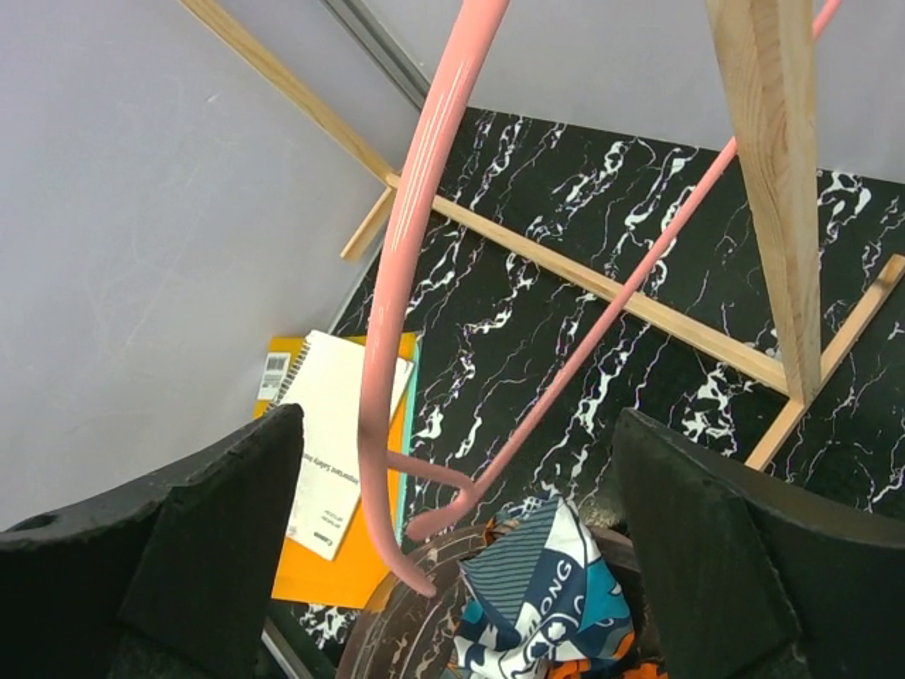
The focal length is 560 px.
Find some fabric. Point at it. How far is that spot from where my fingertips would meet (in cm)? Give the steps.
Where the fingertips would meet: at (451, 417), depth: about 14.9 cm
Fabric: at (545, 608), depth: about 41.8 cm
Forward = object depth - fingertip depth = 41.8 - 14.9 = 26.9 cm
Right of the fingertips: about 6.8 cm
Down from the fingertips: about 18.0 cm
Straight-line distance = sqrt(forward^2 + right^2 + down^2) = sqrt(26.9^2 + 6.8^2 + 18.0^2) = 33.1 cm
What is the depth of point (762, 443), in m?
0.457
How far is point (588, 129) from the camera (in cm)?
68.6
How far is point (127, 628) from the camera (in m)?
0.072
